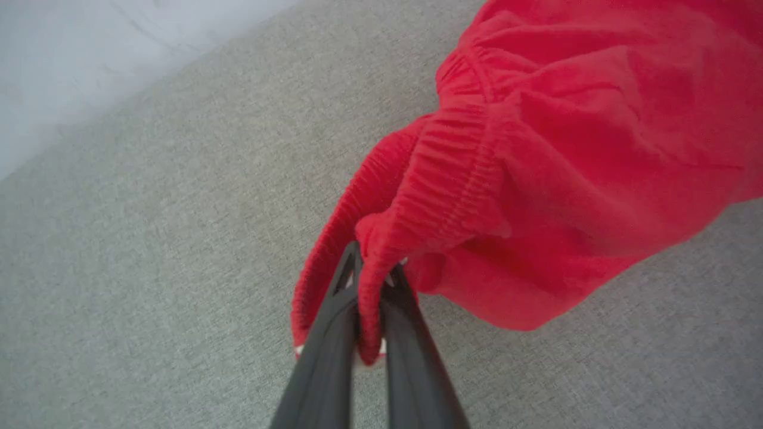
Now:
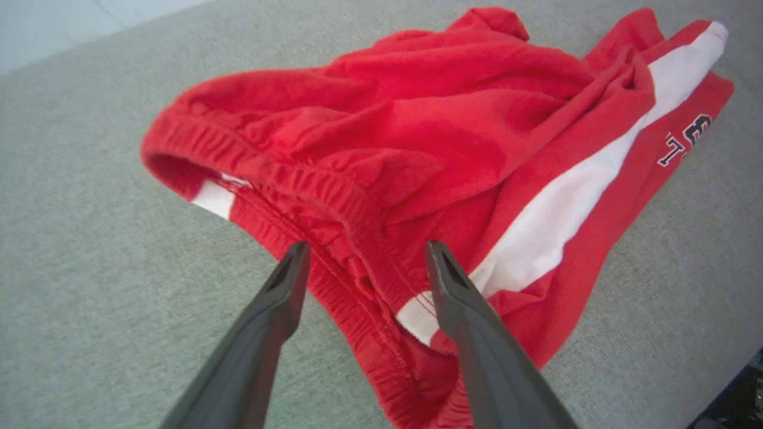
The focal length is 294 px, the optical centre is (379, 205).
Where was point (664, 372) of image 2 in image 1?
out of view
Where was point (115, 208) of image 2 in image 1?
[278, 356]
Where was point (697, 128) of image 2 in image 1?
out of view
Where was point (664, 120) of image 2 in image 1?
out of view
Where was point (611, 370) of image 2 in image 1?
out of view
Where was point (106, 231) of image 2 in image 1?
[276, 385]
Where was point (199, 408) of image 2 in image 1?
on the gripper
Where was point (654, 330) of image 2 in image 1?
out of view
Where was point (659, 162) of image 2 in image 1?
out of view
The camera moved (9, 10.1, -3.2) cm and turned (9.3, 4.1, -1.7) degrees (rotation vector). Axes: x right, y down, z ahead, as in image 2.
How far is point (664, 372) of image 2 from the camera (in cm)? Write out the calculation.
Match in image 1: out of view, so can't triangulate
Depth by eye ≈ 14.5 cm
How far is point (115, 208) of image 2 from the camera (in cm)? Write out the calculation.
Match in image 1: (278, 356)
Lens distortion: too large to triangulate
Depth by eye ≈ 16.9 cm
